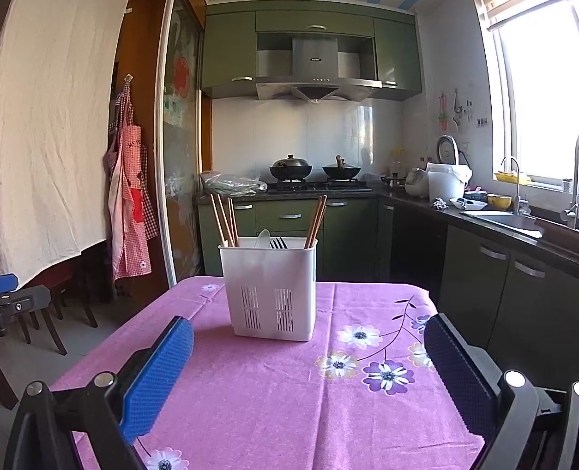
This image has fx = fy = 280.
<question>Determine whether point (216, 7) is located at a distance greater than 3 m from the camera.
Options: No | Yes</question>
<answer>No</answer>
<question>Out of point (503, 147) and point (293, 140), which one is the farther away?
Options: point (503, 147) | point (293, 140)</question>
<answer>point (293, 140)</answer>
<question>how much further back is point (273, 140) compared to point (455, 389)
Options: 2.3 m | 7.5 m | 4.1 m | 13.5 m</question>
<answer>2.3 m</answer>
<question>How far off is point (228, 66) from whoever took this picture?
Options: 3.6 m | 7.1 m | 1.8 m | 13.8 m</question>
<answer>1.8 m</answer>
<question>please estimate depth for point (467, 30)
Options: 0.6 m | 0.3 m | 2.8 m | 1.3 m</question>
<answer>1.3 m</answer>
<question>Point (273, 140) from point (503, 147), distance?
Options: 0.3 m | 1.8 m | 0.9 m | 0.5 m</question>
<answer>1.8 m</answer>
